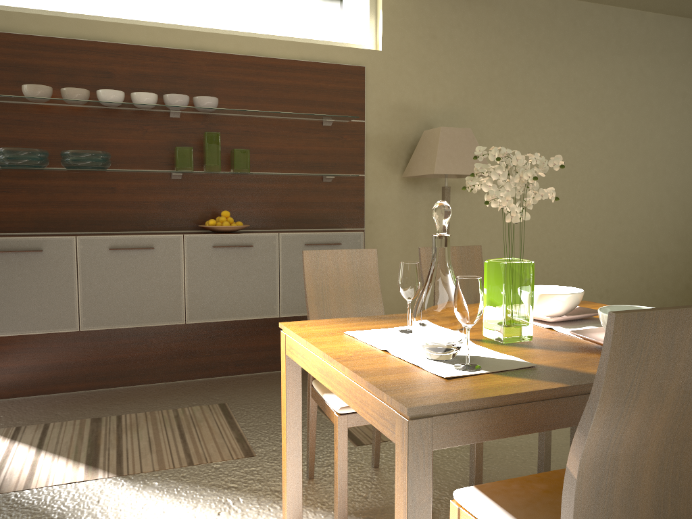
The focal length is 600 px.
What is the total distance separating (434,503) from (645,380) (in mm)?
1542

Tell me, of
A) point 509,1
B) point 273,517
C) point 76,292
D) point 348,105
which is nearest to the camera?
point 273,517

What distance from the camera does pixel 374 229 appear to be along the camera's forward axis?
4.66 metres

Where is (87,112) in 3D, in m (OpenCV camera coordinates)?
(-1.64, -0.93, 3.81)

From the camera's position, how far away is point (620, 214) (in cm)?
556

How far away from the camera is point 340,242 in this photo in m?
4.15

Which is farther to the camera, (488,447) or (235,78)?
(235,78)

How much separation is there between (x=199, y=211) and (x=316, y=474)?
2108 mm

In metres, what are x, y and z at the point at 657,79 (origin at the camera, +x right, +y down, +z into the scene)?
(2.91, -1.68, 5.60)

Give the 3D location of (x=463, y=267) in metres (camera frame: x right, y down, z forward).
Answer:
(0.57, 0.04, 2.92)

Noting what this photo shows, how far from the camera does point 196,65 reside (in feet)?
13.2

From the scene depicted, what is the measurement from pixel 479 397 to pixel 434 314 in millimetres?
307

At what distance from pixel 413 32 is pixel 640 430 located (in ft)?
13.3

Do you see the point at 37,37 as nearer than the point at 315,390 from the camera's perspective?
No

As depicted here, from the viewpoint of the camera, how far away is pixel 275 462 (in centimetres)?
284

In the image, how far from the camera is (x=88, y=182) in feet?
12.6

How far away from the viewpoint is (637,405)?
115 cm

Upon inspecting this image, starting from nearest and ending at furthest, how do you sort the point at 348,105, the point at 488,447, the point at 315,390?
1. the point at 315,390
2. the point at 488,447
3. the point at 348,105

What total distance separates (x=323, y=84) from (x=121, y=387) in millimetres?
2544

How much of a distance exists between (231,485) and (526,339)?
4.90ft

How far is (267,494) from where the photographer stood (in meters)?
2.52

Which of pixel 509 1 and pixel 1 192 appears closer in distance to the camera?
pixel 1 192

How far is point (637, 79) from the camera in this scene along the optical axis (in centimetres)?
551
